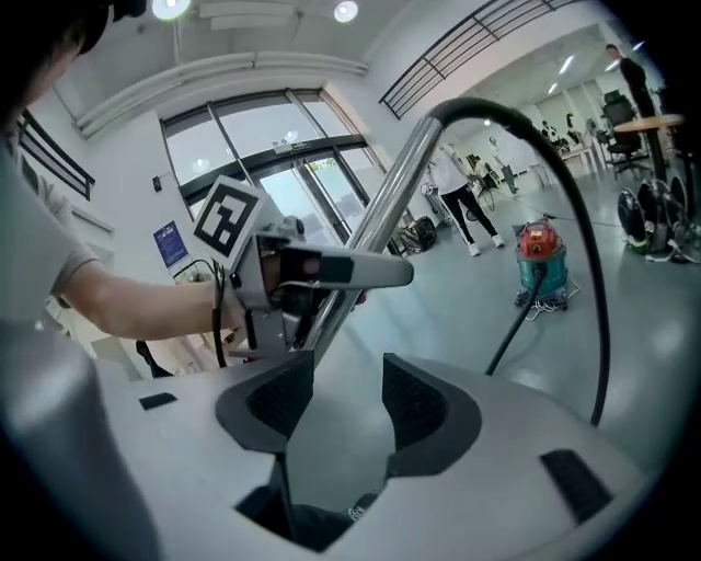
How far back from the lens is the spot at pixel (484, 318)? Measure in feet. Just the number. -> 3.0
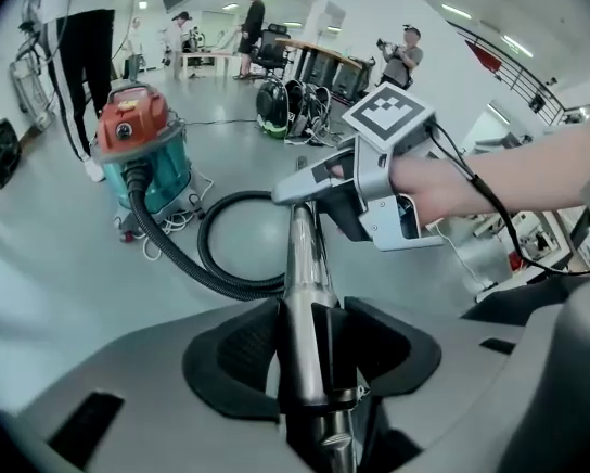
How far back from the lens is the spot at pixel (213, 92)? Measure in feet. Just the number. -> 5.0
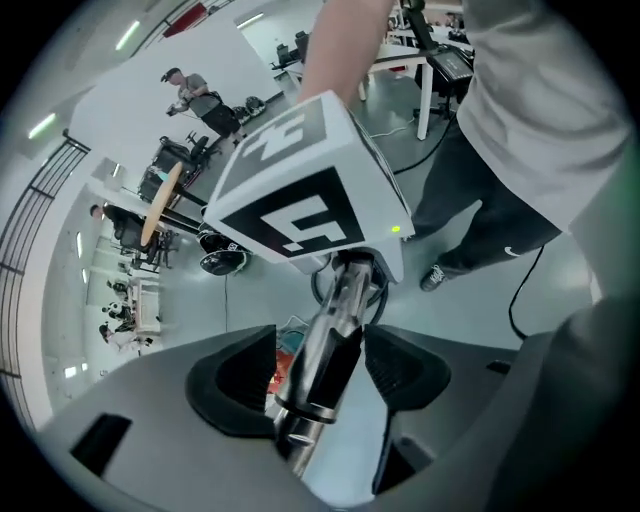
How far back from the lens is the spot at pixel (304, 315)? Measure in feet. Just the number. -> 3.3
